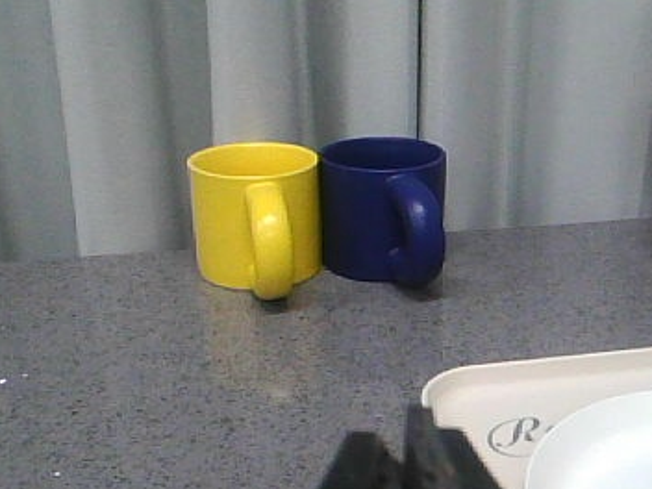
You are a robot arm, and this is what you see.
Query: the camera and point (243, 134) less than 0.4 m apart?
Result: no
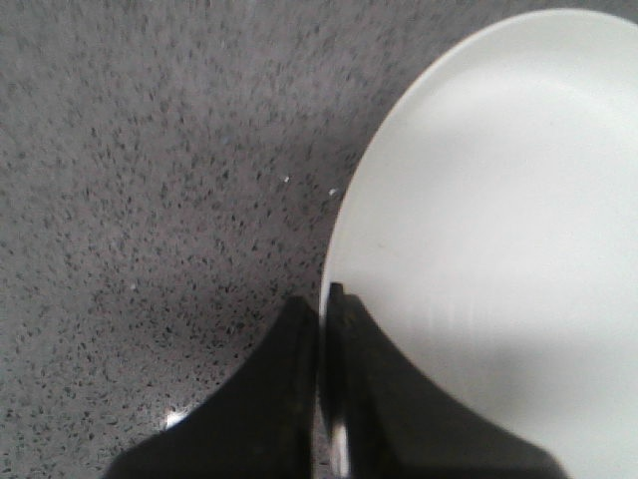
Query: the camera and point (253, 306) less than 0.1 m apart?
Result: no
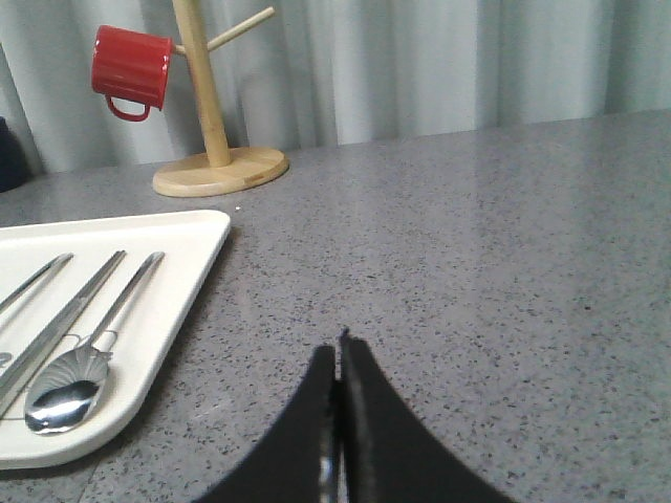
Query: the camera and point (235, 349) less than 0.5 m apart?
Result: yes
